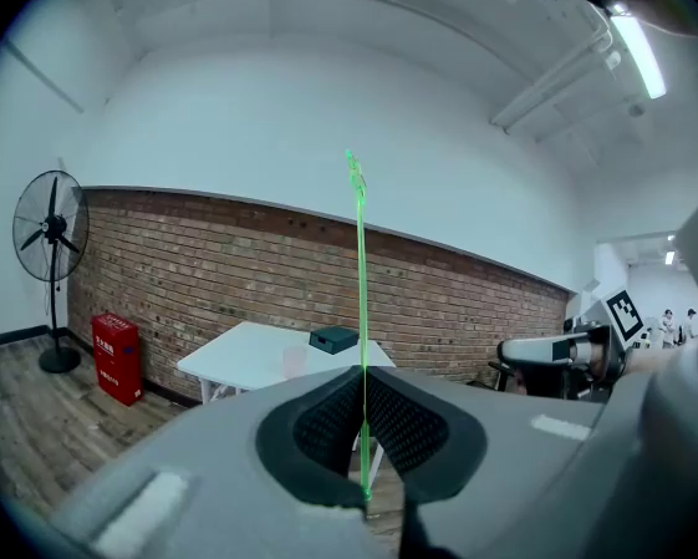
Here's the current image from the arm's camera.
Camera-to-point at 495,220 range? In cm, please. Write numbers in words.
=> One hundred thirteen centimetres.
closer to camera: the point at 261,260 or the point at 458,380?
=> The point at 261,260.
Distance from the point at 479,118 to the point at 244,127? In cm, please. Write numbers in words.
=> One hundred eighty-six centimetres.
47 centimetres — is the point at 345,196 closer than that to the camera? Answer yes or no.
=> No.
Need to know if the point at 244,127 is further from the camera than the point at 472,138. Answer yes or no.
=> No.
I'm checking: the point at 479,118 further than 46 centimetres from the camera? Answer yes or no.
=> Yes.
